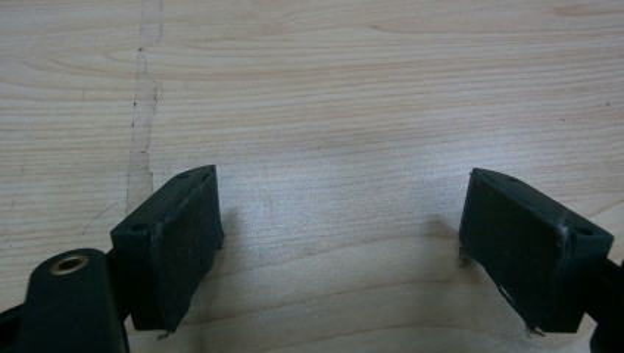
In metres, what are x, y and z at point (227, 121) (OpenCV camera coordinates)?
(-0.040, -0.026, 0.152)

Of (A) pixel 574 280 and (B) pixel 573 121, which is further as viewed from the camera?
(B) pixel 573 121

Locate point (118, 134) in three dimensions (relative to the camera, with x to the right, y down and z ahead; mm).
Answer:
(-90, -20, 148)

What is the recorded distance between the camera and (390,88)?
16.1cm

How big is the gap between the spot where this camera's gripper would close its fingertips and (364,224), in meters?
0.03

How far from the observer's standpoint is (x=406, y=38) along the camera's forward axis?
0.578 feet

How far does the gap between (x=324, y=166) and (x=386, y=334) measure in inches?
2.80

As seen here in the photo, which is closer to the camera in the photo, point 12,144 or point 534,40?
point 12,144

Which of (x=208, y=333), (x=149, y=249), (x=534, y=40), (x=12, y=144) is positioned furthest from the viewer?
(x=534, y=40)

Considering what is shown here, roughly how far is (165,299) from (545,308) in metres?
0.09

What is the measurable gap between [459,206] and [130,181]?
0.471ft

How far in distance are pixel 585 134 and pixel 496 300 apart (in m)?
0.10

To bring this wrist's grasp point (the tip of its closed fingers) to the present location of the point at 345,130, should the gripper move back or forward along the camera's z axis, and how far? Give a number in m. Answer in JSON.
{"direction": "forward", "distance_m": 0.037}

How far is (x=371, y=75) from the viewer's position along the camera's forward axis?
165 millimetres

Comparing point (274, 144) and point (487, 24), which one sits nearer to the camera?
point (274, 144)

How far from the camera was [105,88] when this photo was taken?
0.16 metres

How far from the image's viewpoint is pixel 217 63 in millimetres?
167

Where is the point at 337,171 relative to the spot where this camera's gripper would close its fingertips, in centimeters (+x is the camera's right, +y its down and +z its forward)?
(0.2, -1.0, 2.9)

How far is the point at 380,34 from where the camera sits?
0.581 ft

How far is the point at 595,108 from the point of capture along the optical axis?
6.27 inches

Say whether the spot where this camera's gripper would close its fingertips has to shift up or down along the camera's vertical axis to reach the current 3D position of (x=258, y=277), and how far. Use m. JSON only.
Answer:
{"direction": "down", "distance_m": 0.032}

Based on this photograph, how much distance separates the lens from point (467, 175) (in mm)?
144

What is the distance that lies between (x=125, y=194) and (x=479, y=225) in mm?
136

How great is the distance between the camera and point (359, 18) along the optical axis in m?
0.18

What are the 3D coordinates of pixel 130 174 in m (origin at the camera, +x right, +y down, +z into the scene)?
(-0.080, -0.001, 0.140)

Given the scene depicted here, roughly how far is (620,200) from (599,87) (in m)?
0.06

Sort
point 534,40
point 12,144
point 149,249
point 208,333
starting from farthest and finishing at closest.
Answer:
point 534,40, point 12,144, point 208,333, point 149,249
